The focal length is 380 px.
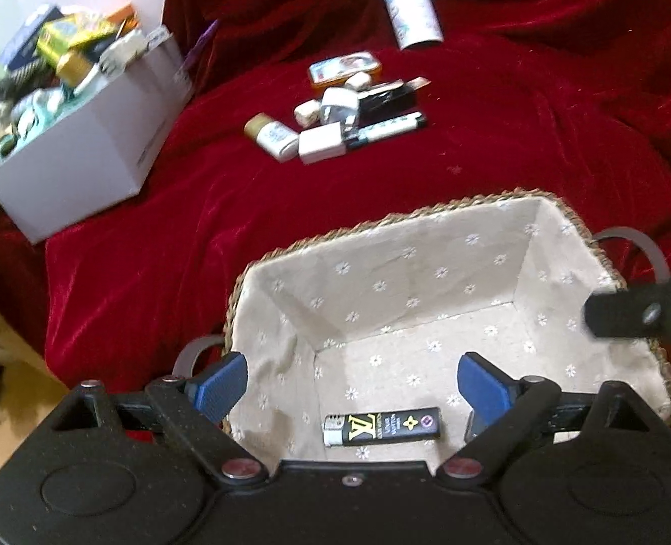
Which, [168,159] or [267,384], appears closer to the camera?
[267,384]

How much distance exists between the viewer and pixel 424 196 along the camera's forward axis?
268 millimetres

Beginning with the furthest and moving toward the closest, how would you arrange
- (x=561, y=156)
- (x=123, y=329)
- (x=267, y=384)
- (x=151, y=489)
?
(x=123, y=329)
(x=561, y=156)
(x=267, y=384)
(x=151, y=489)

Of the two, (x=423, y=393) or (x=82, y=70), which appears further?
(x=82, y=70)

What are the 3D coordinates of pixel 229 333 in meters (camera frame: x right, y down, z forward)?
(-0.064, 0.037, 0.219)

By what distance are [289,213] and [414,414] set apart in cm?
17.6

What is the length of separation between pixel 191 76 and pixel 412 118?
16.82 inches

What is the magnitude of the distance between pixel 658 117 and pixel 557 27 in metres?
0.180

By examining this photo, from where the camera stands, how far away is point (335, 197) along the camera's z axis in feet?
0.953

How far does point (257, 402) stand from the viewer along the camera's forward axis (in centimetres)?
20.4

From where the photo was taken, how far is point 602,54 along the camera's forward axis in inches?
11.68

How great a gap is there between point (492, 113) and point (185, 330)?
33.8cm

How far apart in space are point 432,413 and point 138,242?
0.296 m

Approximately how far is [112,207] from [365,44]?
419 millimetres

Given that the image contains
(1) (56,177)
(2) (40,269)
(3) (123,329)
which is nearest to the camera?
(3) (123,329)

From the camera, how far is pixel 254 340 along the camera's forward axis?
0.753 ft

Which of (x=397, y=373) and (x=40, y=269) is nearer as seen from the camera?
(x=397, y=373)

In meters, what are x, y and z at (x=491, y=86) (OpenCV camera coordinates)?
(0.169, -0.205, 0.351)

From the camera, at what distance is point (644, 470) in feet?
0.145

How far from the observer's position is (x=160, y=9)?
443mm

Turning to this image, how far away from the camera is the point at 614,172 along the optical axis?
239 millimetres

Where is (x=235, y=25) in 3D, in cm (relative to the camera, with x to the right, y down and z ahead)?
(-15.6, -37.1, 46.3)

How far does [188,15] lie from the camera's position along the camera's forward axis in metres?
0.444
